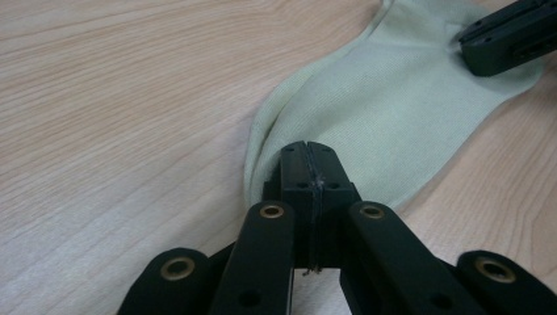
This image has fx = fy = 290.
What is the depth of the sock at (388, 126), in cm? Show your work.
Physical size ≈ 7.6 cm
Opposite edges: (324, 57), (433, 175)
Size in pixels = √((433 - 324)² + (175 - 57)²) = 161 px
Distance = focal length × physical size / size in pixels = 290 × 7.6 / 161 = 13.7 cm
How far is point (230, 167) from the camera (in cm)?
11.4
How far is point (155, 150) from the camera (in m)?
0.11
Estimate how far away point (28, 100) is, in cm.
11.2
